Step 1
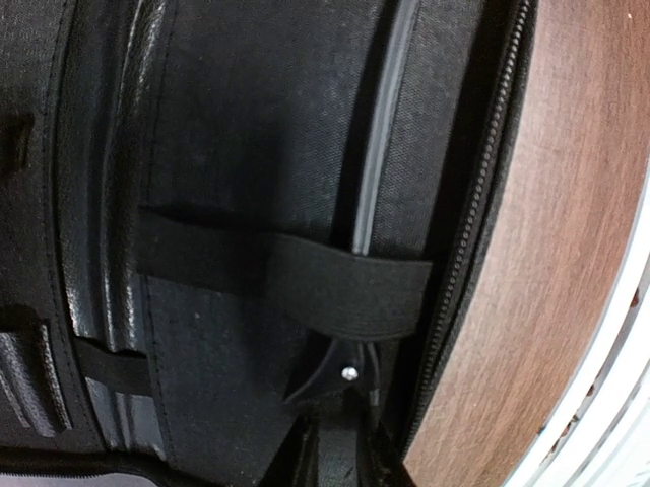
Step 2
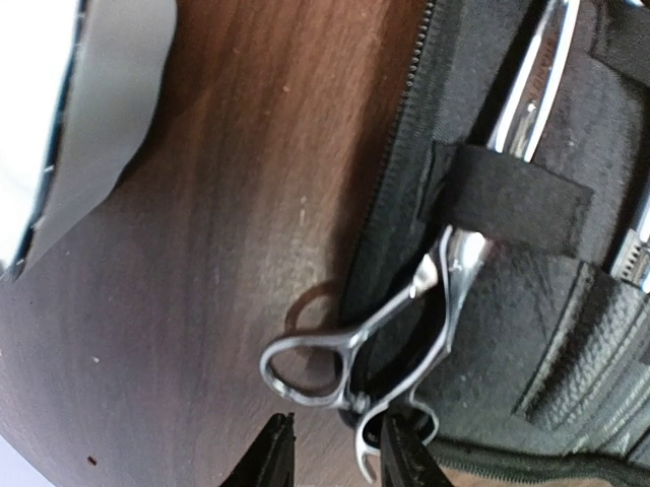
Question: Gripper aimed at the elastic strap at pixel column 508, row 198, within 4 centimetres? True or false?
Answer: False.

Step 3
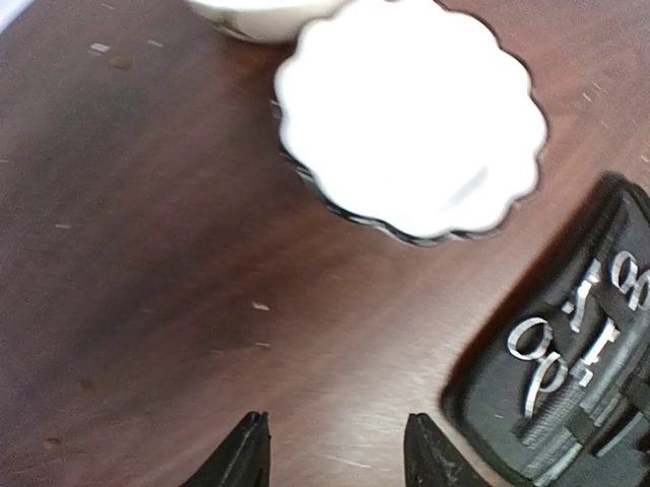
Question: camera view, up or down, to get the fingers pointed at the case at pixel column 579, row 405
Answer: Down.

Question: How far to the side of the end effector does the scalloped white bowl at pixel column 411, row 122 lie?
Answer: 3.4 centimetres to the right.

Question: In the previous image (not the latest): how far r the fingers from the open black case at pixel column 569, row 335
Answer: 7.3 centimetres.

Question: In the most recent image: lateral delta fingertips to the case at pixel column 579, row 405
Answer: 16.7 centimetres to the right.

